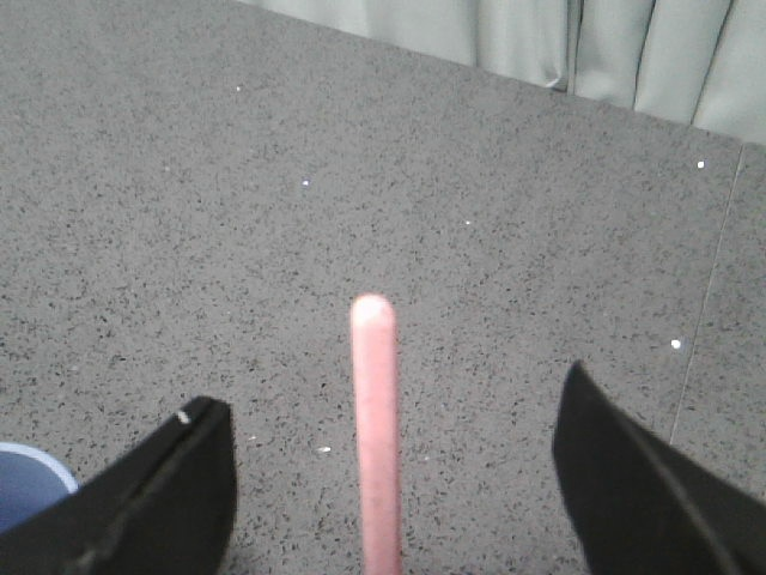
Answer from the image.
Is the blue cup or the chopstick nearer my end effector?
The chopstick

